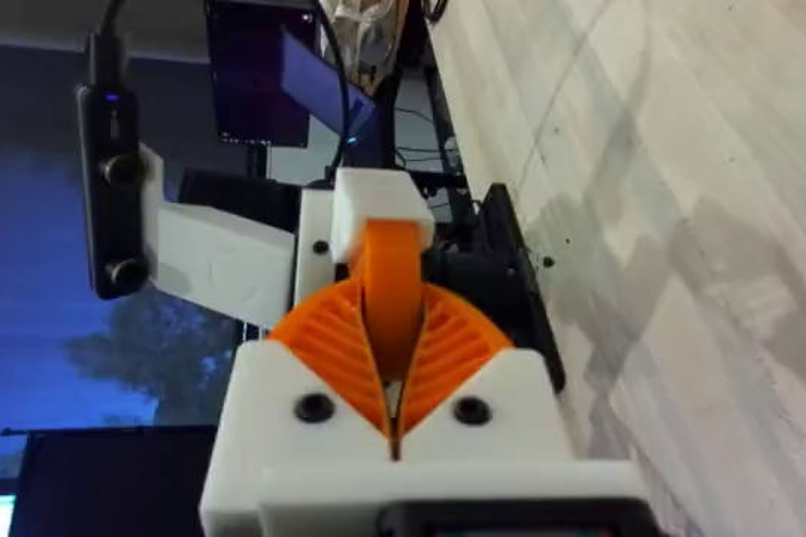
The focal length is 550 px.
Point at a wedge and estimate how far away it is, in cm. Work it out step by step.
Location: (391, 284)
Opposite edges: (362, 303), (425, 298)
Apparent span = √((425 - 362)² + (303 - 298)²) = 63 px
Actual span ≈ 2.0 cm
Depth = focal length · actual span / apparent span = 550 · 2.0 / 63 = 17.5 cm
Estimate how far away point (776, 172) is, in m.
0.233
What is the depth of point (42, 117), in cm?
243.6
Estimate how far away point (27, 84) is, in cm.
250.9
